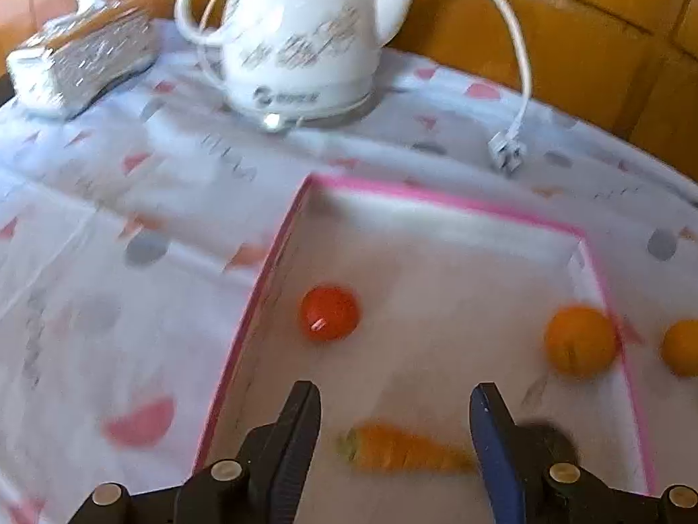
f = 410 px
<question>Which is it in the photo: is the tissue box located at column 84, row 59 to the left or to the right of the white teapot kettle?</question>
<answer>left</answer>
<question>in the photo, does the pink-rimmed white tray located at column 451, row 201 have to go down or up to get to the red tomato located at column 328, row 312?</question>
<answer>down</answer>
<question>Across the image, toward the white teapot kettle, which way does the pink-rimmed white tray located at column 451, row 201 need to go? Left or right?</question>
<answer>left</answer>
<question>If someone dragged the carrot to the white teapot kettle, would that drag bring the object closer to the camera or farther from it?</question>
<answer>farther</answer>
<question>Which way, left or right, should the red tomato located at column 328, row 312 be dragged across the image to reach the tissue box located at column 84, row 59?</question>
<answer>left</answer>
